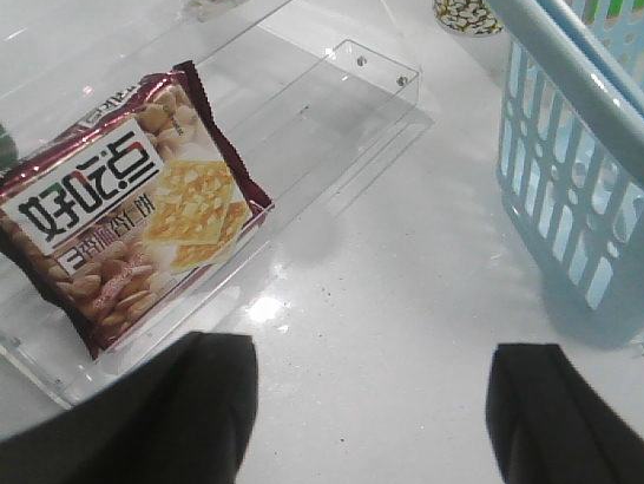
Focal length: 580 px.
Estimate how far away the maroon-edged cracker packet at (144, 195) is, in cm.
32.9
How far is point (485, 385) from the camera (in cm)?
35.3
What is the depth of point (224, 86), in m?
0.520
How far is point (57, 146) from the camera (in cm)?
30.3
